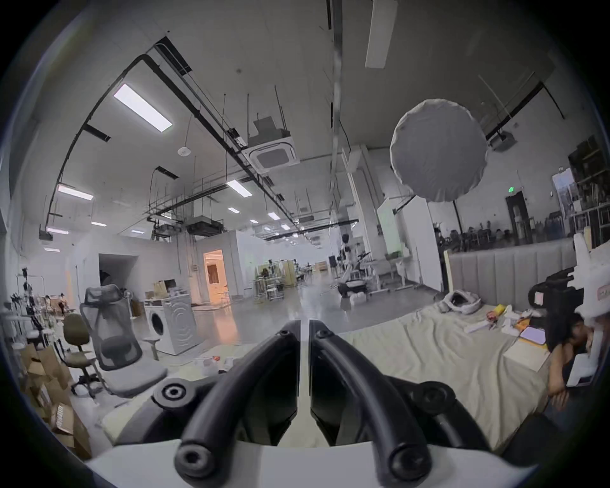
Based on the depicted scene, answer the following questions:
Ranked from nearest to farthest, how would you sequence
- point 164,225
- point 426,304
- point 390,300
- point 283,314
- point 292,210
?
1. point 426,304
2. point 390,300
3. point 283,314
4. point 164,225
5. point 292,210

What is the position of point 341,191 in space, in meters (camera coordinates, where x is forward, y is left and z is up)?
(7.467, -1.591, 2.332)

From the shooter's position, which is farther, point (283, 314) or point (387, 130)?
point (387, 130)

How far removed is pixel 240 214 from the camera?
8.010 meters

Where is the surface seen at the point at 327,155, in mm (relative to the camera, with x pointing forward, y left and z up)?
(6680, -911, 3616)

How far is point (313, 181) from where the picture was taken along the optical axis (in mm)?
8158

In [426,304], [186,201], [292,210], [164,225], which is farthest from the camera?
[292,210]

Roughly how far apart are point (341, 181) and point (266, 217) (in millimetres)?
3671

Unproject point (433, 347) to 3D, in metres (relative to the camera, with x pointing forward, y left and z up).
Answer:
(0.618, -0.608, -0.484)

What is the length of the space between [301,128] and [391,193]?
4.115 meters

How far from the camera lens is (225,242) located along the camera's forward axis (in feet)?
23.587

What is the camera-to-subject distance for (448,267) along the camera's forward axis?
1126 mm

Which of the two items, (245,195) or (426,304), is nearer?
(426,304)

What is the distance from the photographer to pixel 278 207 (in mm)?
7349

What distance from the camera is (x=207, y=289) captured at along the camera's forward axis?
6.823 meters

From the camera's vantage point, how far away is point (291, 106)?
13.268ft

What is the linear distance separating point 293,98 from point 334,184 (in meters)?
4.270

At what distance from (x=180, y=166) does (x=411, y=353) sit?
24.280 ft

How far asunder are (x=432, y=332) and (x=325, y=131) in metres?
6.272

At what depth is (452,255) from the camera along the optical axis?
1.078m

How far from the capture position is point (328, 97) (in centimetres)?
386.0

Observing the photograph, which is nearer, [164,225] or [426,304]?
[426,304]

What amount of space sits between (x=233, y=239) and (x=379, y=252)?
18.533ft
